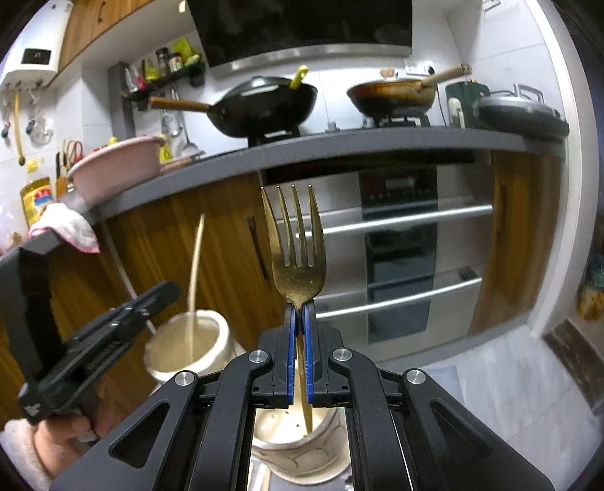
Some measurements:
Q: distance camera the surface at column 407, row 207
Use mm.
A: I'd say 494 millimeters.
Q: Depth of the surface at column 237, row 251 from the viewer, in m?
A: About 0.53 meters.
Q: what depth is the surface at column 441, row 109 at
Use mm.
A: About 799 millimeters.
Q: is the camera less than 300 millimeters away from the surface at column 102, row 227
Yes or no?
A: No
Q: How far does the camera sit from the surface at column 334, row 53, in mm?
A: Roughly 763 millimeters.
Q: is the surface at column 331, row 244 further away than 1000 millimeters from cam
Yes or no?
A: No
